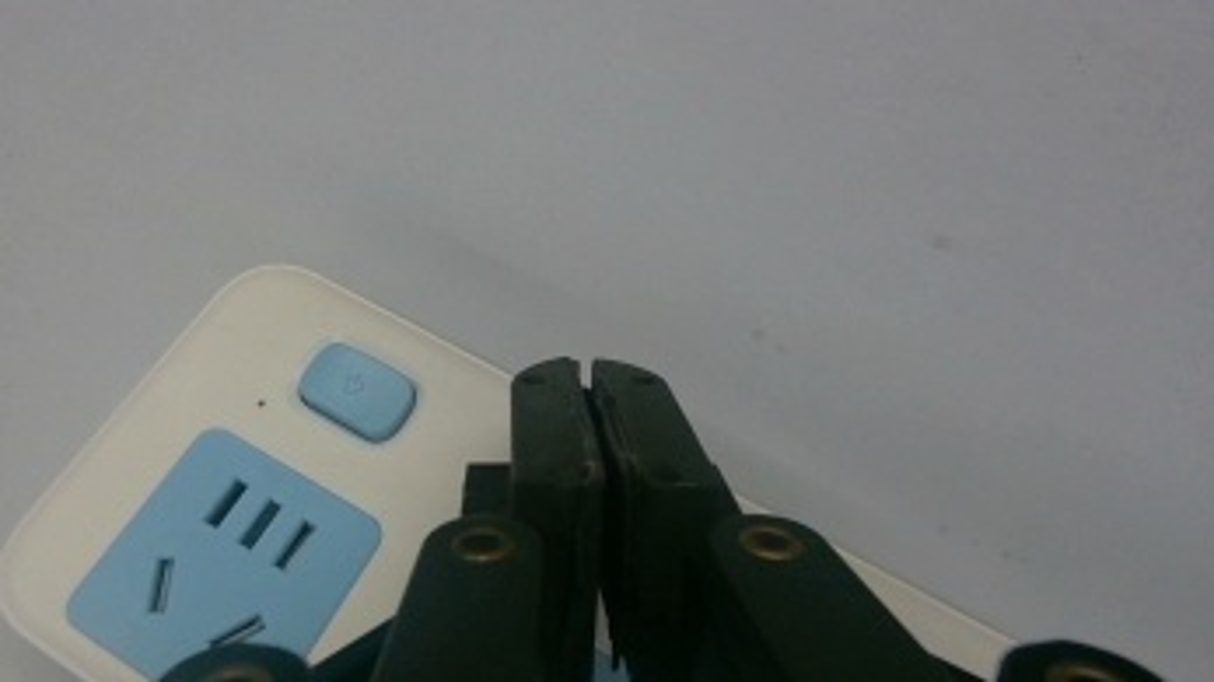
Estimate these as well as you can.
- In a coordinate system for this image where y increases upward, would the small pale blue rounded button at (x=355, y=389) get a lower y value than the power strip at (x=232, y=522)?
A. no
B. yes
- A
- Turning the camera which way, right or left, would fail to move the power strip at (x=232, y=522) toward the centre of the frame?
A. left
B. right
- B
